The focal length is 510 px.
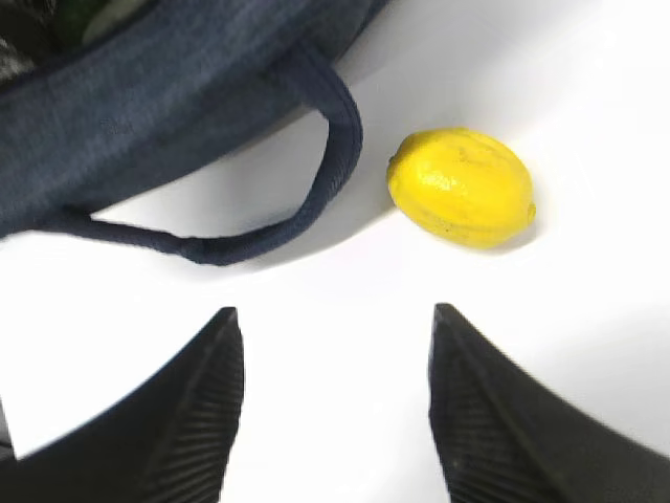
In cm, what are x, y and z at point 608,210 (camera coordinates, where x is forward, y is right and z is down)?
(25.7, 13.4, -1.1)

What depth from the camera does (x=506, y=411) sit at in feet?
0.249

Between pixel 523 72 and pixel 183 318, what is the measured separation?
29.3cm

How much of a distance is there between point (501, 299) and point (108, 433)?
23.4 cm

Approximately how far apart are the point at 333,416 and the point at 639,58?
257 mm

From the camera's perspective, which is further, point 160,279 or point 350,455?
point 160,279

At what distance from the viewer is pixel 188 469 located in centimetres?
8.0

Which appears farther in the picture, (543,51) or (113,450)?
(543,51)

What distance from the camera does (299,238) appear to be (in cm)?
35.8

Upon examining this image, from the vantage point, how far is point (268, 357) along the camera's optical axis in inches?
13.43

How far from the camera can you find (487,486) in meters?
0.078

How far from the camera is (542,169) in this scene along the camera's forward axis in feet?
0.920

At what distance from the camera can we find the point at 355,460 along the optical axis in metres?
0.288

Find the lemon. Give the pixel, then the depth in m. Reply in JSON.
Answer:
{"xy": [461, 186], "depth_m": 0.253}

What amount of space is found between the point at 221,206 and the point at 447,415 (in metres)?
0.339

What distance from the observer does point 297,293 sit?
13.55 inches

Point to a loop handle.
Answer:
(330, 146)

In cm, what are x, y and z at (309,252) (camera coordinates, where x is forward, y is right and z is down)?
(35.0, -1.9, 1.3)
